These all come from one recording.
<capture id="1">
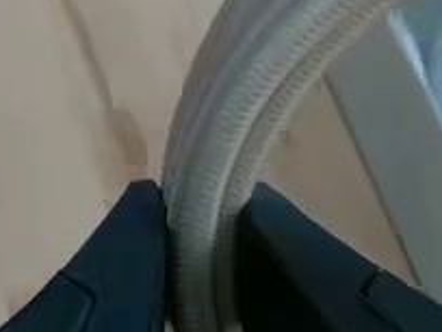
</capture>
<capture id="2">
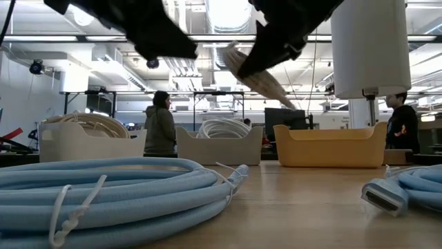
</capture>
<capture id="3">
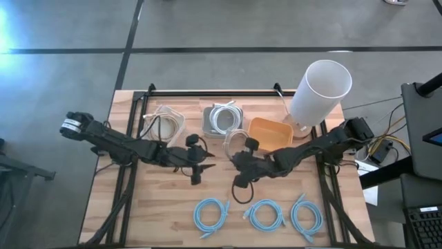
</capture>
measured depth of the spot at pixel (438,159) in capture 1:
265 millimeters.
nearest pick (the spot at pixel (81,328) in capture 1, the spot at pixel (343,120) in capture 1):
The spot at pixel (81,328) in capture 1.
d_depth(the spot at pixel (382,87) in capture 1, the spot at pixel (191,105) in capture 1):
196 millimeters.
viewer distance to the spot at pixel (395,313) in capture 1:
72 millimeters.
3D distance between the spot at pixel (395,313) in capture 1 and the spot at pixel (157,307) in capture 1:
23 millimeters.
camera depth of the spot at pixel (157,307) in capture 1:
73 millimeters.
